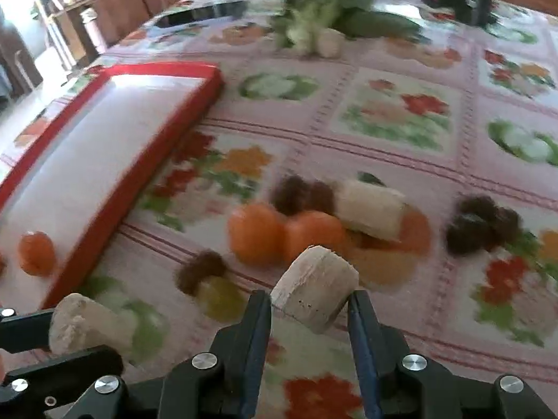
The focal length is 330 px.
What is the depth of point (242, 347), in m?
0.085
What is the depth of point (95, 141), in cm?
29.4
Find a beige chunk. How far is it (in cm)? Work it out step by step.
Location: (314, 289)
Edges: (292, 320), (340, 256)
Apparent size = √((340 − 292)² + (320 − 256)²) = 80 px
Actual size ≈ 2.9 cm
Depth = focal length × actual size ÷ apparent size = 330 × 2.9 ÷ 80 = 12.0 cm
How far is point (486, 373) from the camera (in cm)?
14.1
